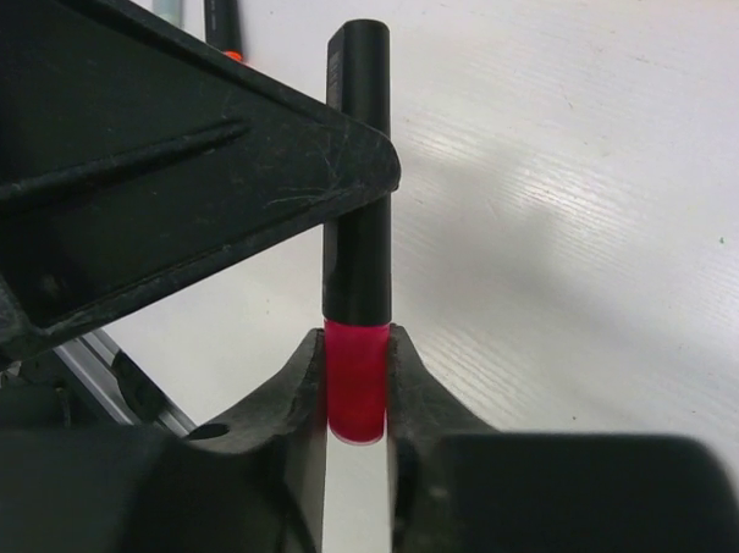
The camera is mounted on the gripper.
From the camera, the point at 518,98 is more distant than the point at 615,453 by 8.1 in.
Checking the point at 702,11 against the point at 429,81, the farther from the camera turns out to be the point at 429,81.
From the viewpoint of this photo, the point at 318,232 is 11.9 in away.
Straight-line distance, the point at 702,11 to the point at 429,81: 5.0 in.
Out of the point at 694,258 and the point at 407,165, closest to the camera is the point at 694,258.
The distance of the point at 407,165 from the point at 694,258 is about 5.8 in.
